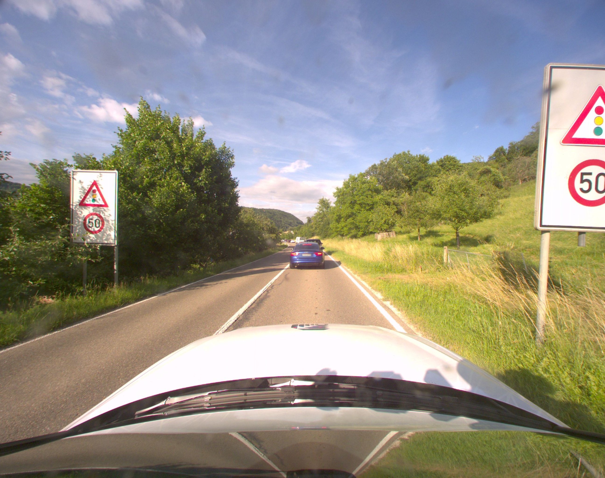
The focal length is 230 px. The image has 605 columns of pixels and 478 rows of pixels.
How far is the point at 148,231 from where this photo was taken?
28.2 feet

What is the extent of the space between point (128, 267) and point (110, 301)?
464cm

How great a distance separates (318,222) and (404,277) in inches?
2515

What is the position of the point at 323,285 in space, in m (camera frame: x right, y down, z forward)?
(0.55, 1.54, 7.36)

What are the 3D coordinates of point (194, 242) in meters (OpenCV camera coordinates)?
(-5.72, 0.23, 11.58)

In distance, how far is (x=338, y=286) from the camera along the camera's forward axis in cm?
739

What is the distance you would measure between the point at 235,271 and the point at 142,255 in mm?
3801

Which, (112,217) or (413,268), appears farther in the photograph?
(413,268)

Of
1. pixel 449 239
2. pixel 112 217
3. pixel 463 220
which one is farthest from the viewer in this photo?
pixel 449 239

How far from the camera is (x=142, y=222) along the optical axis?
8.95 m

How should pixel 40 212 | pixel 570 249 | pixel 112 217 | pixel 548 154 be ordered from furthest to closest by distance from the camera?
pixel 570 249 → pixel 40 212 → pixel 112 217 → pixel 548 154

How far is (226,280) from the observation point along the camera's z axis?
8.57m

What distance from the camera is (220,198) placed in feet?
44.4

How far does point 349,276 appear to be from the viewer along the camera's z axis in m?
9.11

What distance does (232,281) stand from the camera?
27.8 feet

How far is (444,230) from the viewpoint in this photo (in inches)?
1049

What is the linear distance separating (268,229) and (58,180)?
101 ft

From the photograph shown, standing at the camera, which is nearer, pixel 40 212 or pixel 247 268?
pixel 40 212

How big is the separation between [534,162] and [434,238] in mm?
22938

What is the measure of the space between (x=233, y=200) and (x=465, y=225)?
45.1ft

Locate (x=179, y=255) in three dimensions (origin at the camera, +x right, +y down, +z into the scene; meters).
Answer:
(-5.67, 0.79, 10.08)

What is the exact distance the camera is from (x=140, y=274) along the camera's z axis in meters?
9.11

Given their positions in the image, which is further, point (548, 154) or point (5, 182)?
point (5, 182)
